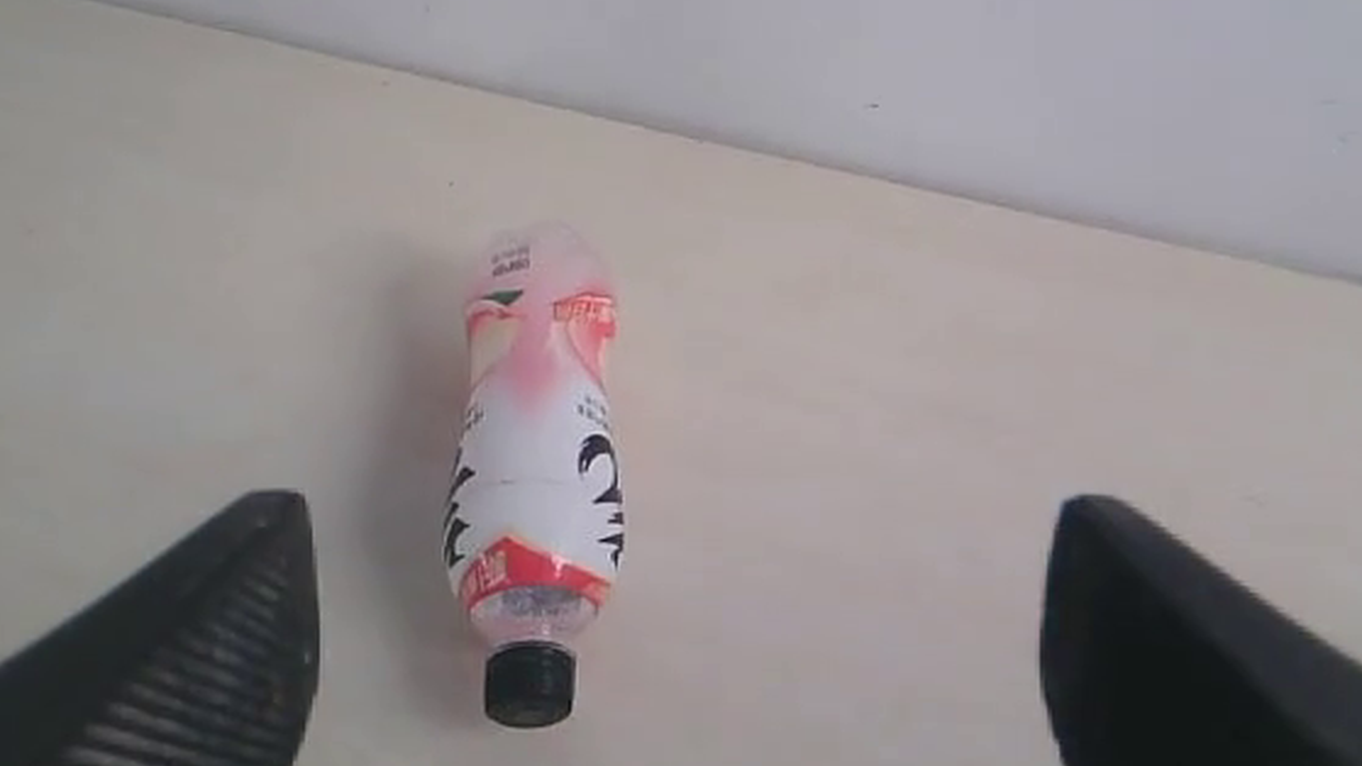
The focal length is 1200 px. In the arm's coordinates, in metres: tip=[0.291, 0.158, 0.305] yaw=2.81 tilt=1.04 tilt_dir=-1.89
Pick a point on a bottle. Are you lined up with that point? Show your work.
Bottle: pixel (540, 467)
Going straight down, the gripper lands: below the picture
Gap right in the picture ≈ -0.051 m
Gap up in the picture ≈ 0.166 m
Picture right, in the arm's axes = (cos(yaw), sin(yaw)) = (cos(2.81), sin(2.81)) = (-0.946, 0.326)
Picture up, in the arm's axes = (-sin(yaw), cos(yaw)) = (-0.326, -0.946)
Move = gap right · picture right + gap up · picture up = -0.051 · (-0.946, 0.326) + 0.166 · (-0.326, -0.946) = (-0.006, -0.174) m
Target = tip + move = (0.291, 0.158) + (-0.006, -0.174) = (0.285, -0.016) m
Length of the move = √((-0.006)² + (-0.174)²) = 0.174 m
Lined up (within 0.02 m)? 0.174 ≥ 0.02, so no
